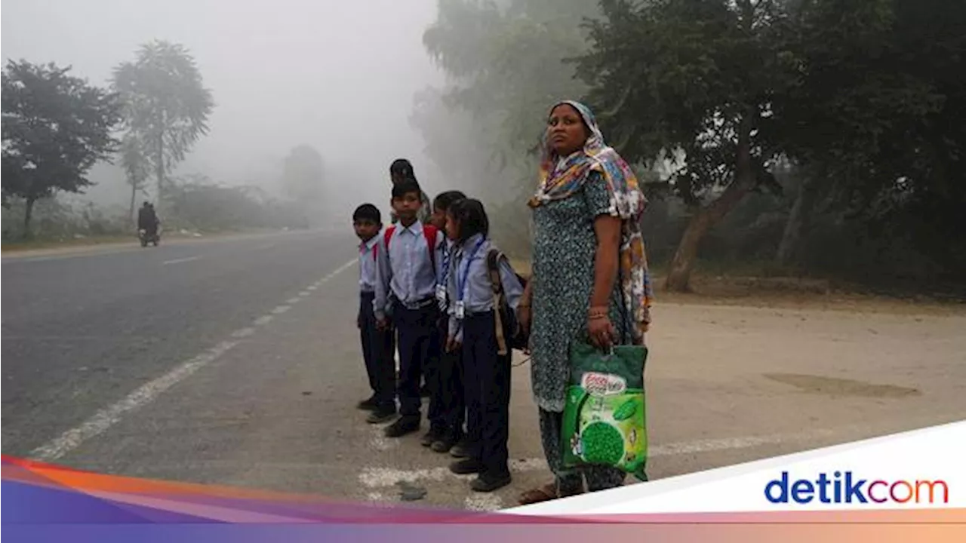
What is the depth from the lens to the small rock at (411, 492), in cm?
350.0
